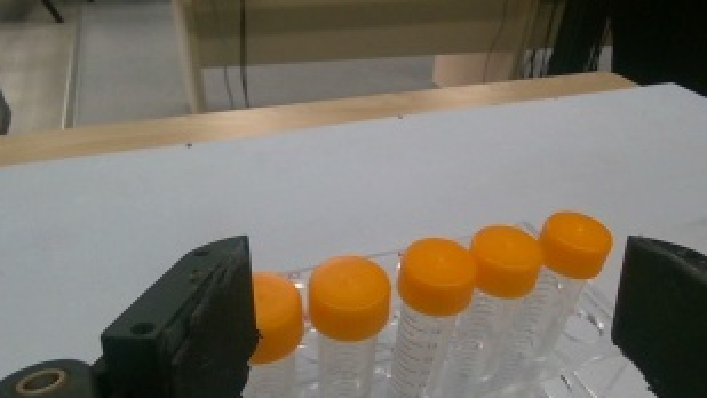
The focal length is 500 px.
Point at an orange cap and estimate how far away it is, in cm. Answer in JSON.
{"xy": [348, 296], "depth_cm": 12.3}
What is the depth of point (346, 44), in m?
1.589
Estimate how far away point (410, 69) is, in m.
2.560
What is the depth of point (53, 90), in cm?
211.8
